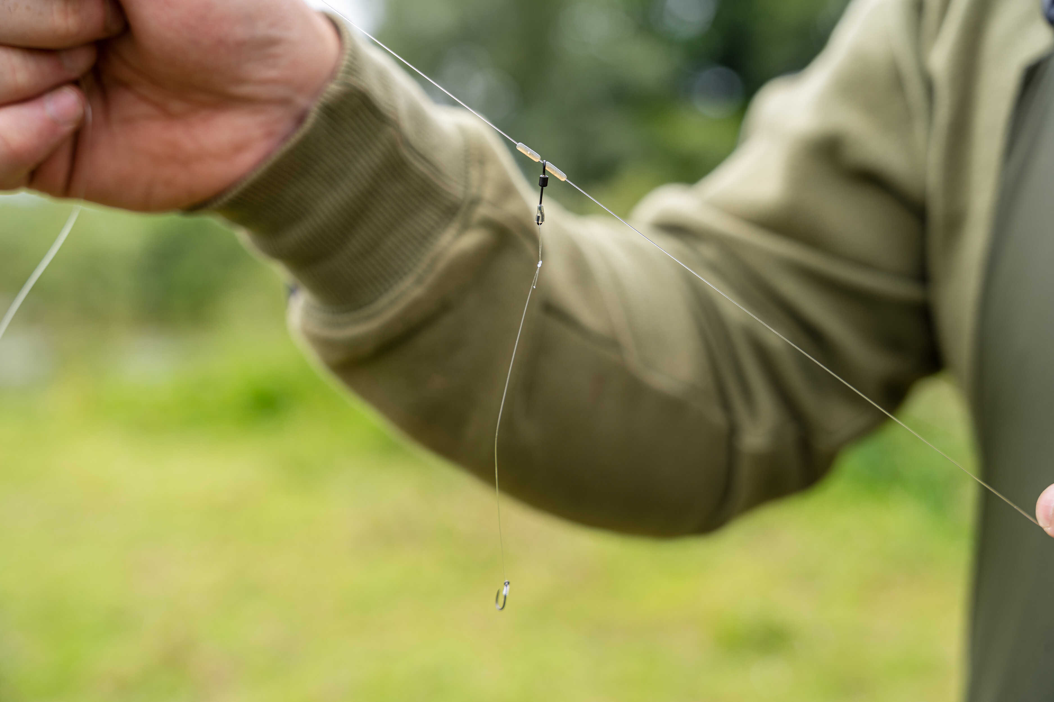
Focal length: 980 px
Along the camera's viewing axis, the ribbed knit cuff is 38.0 centimeters out.
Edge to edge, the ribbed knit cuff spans 9.0 centimeters.
